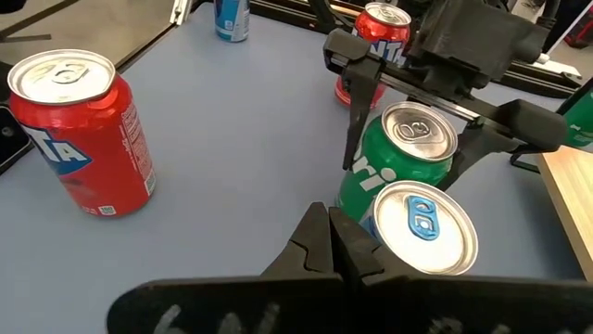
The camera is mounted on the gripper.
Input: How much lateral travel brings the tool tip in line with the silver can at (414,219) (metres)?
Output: right 0.044
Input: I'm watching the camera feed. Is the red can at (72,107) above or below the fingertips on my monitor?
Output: above
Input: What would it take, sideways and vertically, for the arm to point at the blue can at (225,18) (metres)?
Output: left 0.125, then up 0.109
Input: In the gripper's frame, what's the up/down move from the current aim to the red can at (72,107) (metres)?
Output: up 0.028
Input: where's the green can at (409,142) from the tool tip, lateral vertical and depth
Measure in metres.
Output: right 0.062, then up 0.001, then forward 0.101
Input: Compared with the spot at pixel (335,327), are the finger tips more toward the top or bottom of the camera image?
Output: top
